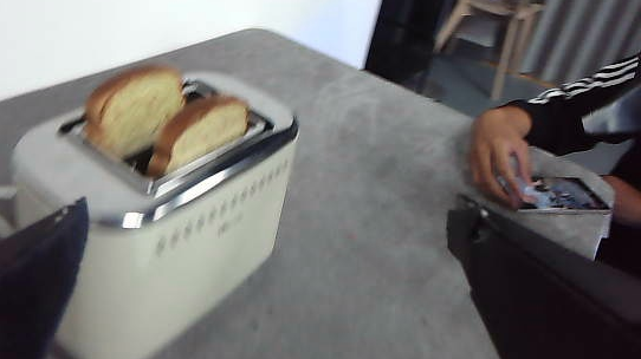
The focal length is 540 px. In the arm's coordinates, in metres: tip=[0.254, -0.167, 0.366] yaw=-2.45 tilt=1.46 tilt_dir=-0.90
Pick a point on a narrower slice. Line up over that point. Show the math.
Narrower slice: at (134, 110)
Where the gripper would land: below the picture
Gap right in the picture ≈ -0.104 m
Gap up in the picture ≈ 0.318 m
Picture right, in the arm's axes = (cos(yaw), sin(yaw)) = (cos(-2.45), sin(-2.45)) = (-0.770, -0.638)
Picture up, in the arm's axes = (-sin(yaw), cos(yaw)) = (0.638, -0.770)
Move = gap right * picture right + gap up * picture up = -0.104 * (-0.770, -0.638) + 0.318 * (0.638, -0.770) = (0.283, -0.179) m
New position = tip + move = (0.254, -0.167) + (0.283, -0.179) = (0.537, -0.346) m
Length of the move = sqrt(0.283^2 + (-0.179)^2) = 0.335 m
Already lined up (within 0.02 m)? 0.335 >= 0.02, so no
